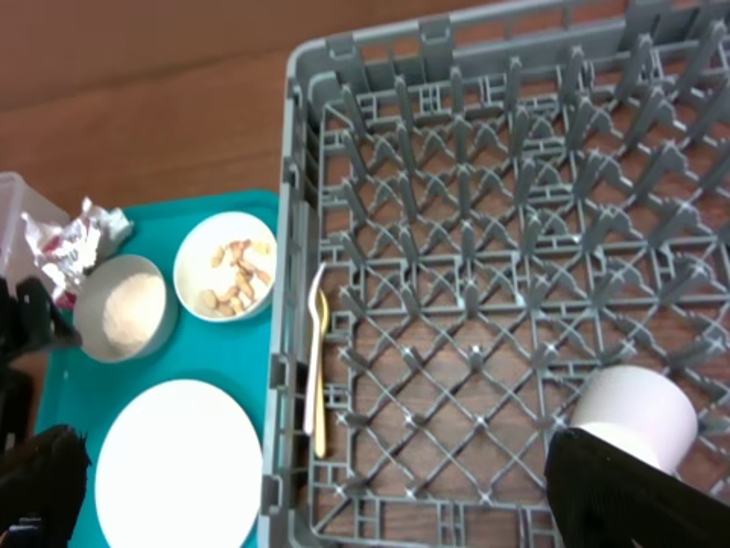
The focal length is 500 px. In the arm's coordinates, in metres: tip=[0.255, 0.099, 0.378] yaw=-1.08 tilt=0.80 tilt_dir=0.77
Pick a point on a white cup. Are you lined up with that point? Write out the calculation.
White cup: pixel (634, 411)
Where the gripper would land if lowered straight down: (433, 444)
Error right in the image ≈ 0.136 m
Error up in the image ≈ 0.021 m
Image right, in the arm's axes = (cos(yaw), sin(yaw)) = (cos(-1.08), sin(-1.08)) = (0.471, -0.882)
Image up, in the arm's axes = (-sin(yaw), cos(yaw)) = (0.882, 0.471)
Move = error right × image right + error up × image up = 0.136 × (0.471, -0.882) + 0.021 × (0.882, 0.471) = (0.083, -0.110) m
New position = tip + move = (0.255, 0.099) + (0.083, -0.110) = (0.338, -0.011) m
Length of the move = √(0.083² + (-0.110)²) = 0.138 m
Lined up (within 0.02 m)? 0.138 ≥ 0.02, so no
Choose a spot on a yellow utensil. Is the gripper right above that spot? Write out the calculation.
Yellow utensil: pixel (321, 296)
Where the gripper would land if lowered straight down: (433, 444)
Error right in the image ≈ -0.093 m
Error up in the image ≈ 0.135 m
Image right, in the arm's axes = (cos(yaw), sin(yaw)) = (cos(-1.08), sin(-1.08)) = (0.471, -0.882)
Image up, in the arm's axes = (-sin(yaw), cos(yaw)) = (0.882, 0.471)
Move = error right × image right + error up × image up = -0.093 × (0.471, -0.882) + 0.135 × (0.882, 0.471) = (0.075, 0.146) m
New position = tip + move = (0.255, 0.099) + (0.075, 0.146) = (0.330, 0.245) m
Length of the move = √(0.075² + 0.146²) = 0.164 m
Lined up (within 0.02 m)? 0.164 ≥ 0.02, so no
